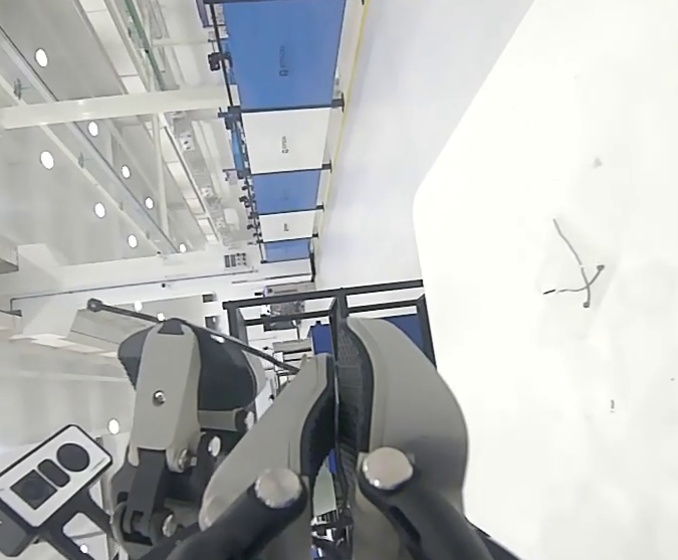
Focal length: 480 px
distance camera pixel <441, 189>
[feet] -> roughly 2.5 ft
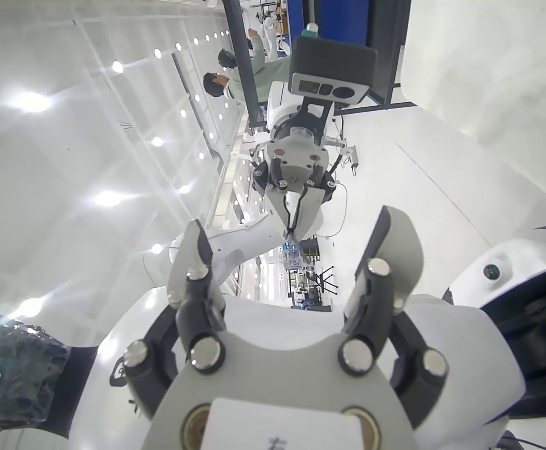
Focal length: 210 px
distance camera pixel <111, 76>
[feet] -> roughly 10.7 ft
